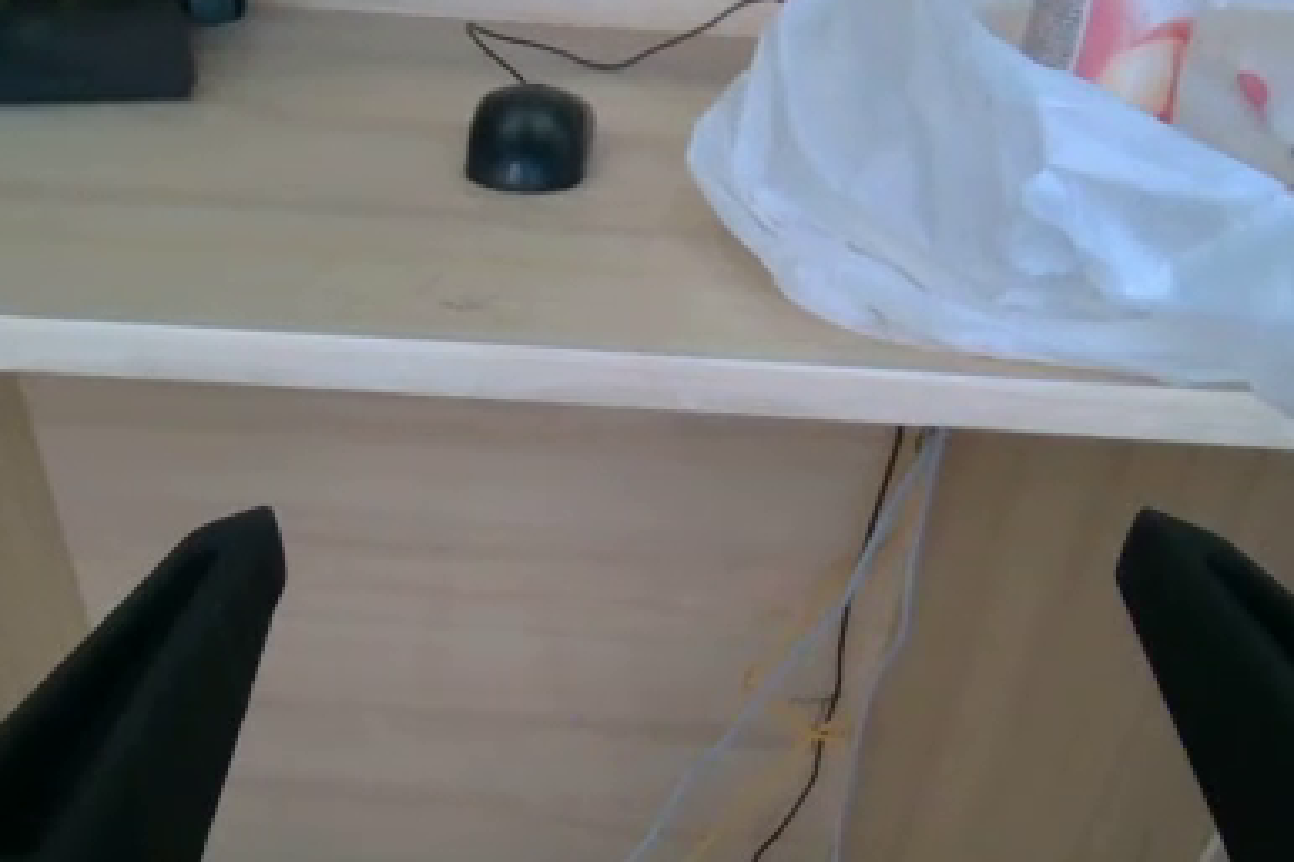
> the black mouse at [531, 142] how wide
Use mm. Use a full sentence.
The black mouse at [531, 142] measures 49 millimetres across.
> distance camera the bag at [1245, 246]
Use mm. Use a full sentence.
The bag at [1245, 246] appears at a camera distance of 261 millimetres.
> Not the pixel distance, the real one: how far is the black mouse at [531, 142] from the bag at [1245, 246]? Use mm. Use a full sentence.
The segment joining the black mouse at [531, 142] and the bag at [1245, 246] has a length of 276 millimetres.
